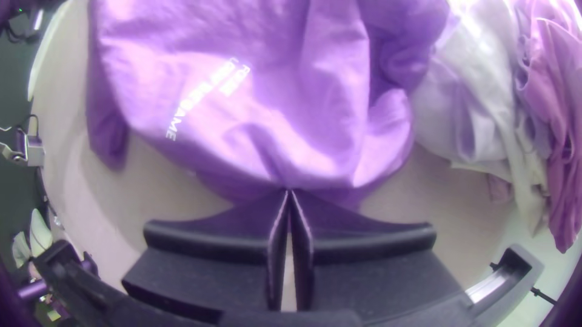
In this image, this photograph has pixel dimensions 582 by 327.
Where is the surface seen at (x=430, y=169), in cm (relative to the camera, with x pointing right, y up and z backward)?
(14.4, -3.2, -18.0)

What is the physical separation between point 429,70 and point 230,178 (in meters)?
0.169

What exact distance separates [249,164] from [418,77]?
0.147m

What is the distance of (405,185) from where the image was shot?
0.182 meters

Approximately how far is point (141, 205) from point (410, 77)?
0.315m

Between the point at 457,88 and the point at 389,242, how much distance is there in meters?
0.156

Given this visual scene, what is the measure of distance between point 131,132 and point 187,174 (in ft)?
0.331

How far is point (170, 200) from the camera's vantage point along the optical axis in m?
0.194

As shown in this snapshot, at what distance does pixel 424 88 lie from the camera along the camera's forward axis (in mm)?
146

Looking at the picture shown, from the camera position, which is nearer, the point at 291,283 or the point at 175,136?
the point at 175,136

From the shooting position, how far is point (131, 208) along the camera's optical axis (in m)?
0.197

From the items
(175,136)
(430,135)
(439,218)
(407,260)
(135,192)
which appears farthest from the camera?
(135,192)

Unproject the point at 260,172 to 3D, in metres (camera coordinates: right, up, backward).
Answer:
(-0.015, -0.016, -0.097)

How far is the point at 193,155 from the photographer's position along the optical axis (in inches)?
3.84

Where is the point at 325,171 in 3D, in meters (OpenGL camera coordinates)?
(0.016, -0.015, -0.095)

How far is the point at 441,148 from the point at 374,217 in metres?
0.092

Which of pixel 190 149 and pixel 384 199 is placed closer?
pixel 190 149

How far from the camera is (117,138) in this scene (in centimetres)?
19.7

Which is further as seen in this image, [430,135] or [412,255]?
[430,135]

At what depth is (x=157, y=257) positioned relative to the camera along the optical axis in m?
0.033

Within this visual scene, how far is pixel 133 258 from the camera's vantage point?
194 mm

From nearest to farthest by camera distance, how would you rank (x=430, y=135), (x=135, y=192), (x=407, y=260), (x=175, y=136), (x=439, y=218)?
1. (x=407, y=260)
2. (x=175, y=136)
3. (x=430, y=135)
4. (x=439, y=218)
5. (x=135, y=192)

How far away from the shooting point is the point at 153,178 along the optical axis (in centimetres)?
19.6
